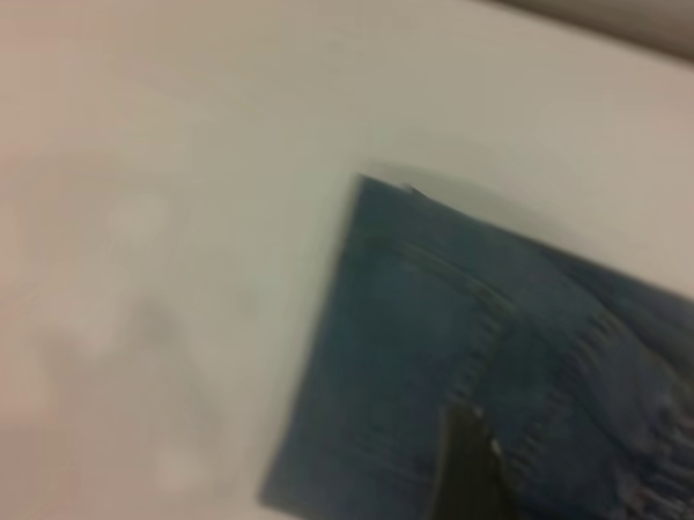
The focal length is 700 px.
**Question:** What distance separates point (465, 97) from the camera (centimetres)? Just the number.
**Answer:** 44.4

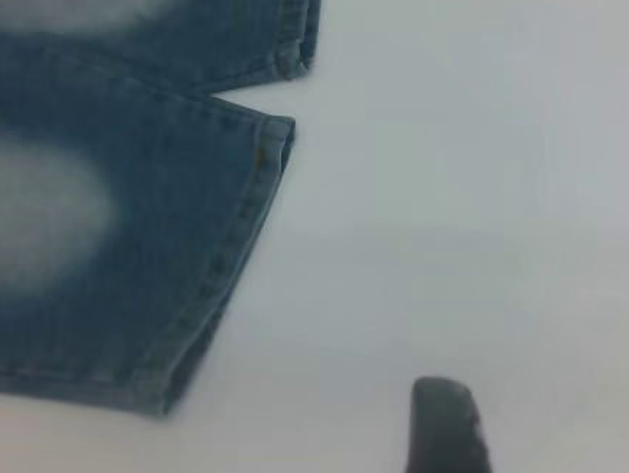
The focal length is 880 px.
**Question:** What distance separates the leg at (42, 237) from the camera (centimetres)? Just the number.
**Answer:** 48.9

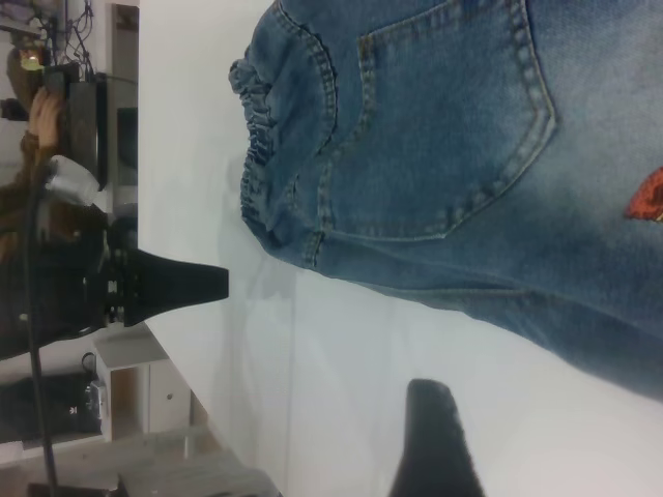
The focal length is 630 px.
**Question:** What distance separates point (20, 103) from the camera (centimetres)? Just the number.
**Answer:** 233.8

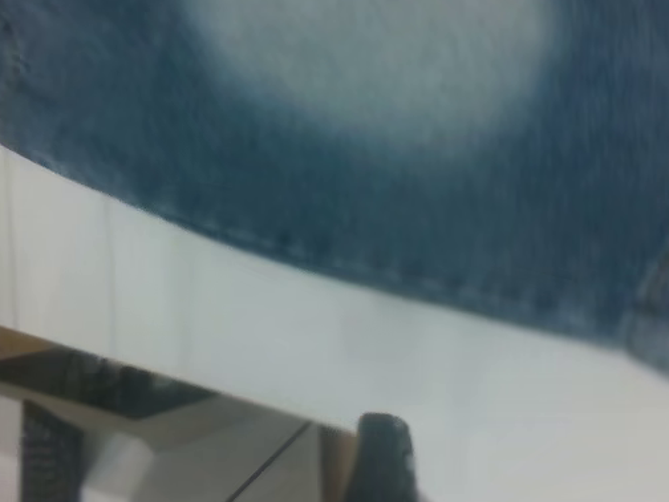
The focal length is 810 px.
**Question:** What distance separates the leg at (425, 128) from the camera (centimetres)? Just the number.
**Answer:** 30.8

